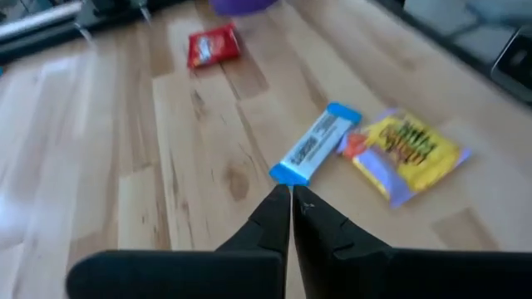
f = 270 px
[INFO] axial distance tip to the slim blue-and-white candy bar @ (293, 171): 0.105 m
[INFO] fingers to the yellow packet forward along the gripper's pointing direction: 0.097 m
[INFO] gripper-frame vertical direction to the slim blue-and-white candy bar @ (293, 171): Down
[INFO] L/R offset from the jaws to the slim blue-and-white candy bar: Right: 0.010 m
